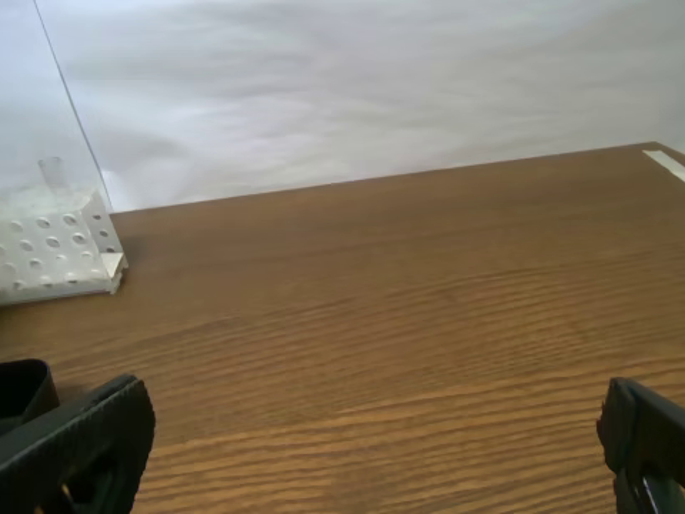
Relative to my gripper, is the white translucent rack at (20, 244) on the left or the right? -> Easy: left.
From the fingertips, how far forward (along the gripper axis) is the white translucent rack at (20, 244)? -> It's 261 millimeters.
